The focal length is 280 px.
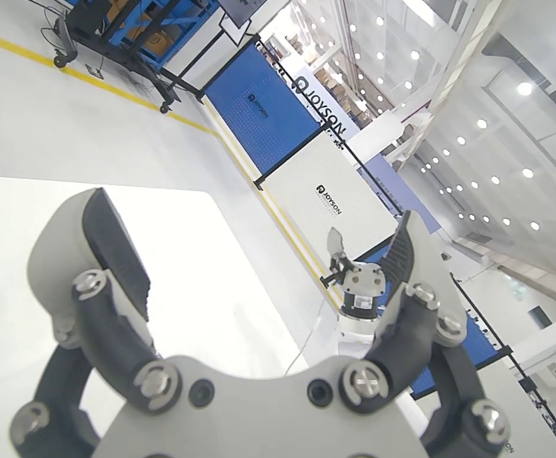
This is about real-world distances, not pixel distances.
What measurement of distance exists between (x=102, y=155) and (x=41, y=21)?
1.240m

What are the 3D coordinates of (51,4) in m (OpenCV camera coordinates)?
(-1.809, -1.773, 1.870)

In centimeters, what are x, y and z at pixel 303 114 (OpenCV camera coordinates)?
(28.8, -128.0, 306.4)

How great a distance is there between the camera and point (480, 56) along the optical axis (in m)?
4.327

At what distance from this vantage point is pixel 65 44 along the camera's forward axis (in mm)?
1549

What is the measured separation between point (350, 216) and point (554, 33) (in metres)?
3.533

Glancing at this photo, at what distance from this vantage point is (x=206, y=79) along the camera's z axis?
3270 millimetres

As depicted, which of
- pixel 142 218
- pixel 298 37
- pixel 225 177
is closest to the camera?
pixel 142 218

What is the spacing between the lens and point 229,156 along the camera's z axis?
3264 mm

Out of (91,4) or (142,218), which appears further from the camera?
(91,4)

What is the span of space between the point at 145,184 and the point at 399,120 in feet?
17.995

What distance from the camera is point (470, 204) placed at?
7043 mm

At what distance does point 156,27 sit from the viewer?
81.04 inches

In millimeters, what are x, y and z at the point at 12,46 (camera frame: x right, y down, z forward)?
(-1506, -1018, 1340)

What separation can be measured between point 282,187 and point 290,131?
2.153ft

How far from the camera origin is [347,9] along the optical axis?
575.1 cm

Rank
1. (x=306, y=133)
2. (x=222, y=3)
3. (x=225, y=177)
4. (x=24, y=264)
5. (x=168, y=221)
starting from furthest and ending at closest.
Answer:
1. (x=306, y=133)
2. (x=225, y=177)
3. (x=222, y=3)
4. (x=168, y=221)
5. (x=24, y=264)

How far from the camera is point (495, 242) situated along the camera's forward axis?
7010 millimetres

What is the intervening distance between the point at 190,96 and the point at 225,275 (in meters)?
3.335

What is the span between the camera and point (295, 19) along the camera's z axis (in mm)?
6147

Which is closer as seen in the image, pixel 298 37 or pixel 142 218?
pixel 142 218

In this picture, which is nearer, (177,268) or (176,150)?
(177,268)

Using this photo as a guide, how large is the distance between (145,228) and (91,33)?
2148 millimetres
